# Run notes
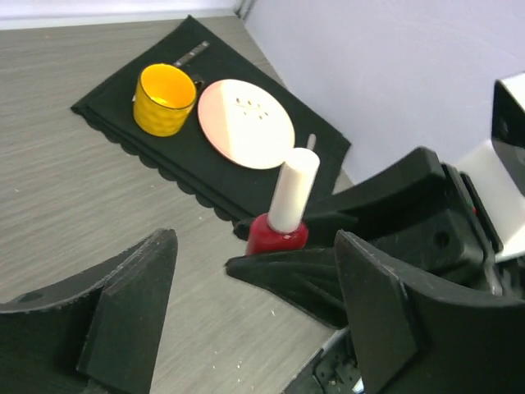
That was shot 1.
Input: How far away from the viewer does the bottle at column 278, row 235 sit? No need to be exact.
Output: 17 centimetres
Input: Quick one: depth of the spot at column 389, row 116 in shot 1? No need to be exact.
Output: 68 centimetres
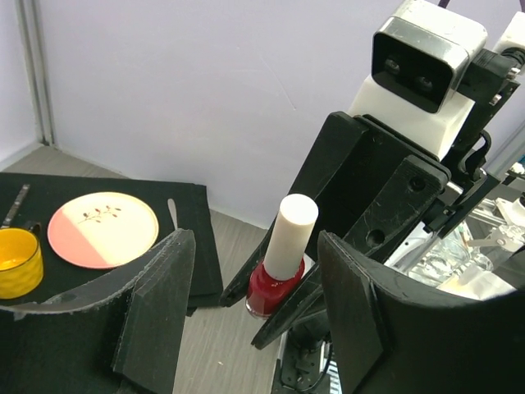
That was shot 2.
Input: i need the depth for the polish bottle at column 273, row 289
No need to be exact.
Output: 15 centimetres
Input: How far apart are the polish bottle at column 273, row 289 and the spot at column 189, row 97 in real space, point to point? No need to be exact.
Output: 65 centimetres
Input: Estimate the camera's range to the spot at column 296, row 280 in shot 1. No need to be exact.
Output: 18 centimetres
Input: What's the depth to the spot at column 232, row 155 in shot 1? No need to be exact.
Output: 59 centimetres
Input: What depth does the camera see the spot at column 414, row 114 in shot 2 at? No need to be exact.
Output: 17 centimetres
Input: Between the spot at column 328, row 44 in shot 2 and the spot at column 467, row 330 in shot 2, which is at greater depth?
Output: the spot at column 328, row 44 in shot 2
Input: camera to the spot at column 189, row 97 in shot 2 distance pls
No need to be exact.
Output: 72 centimetres
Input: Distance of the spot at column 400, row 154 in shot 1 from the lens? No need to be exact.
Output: 69 centimetres
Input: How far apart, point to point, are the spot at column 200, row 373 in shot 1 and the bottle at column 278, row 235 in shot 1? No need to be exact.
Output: 36 centimetres
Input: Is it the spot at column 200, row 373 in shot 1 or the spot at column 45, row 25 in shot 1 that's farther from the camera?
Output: the spot at column 45, row 25 in shot 1
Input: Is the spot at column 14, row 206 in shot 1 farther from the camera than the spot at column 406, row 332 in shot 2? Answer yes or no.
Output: yes
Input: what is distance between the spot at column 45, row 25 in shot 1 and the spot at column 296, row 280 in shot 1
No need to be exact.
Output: 63 centimetres
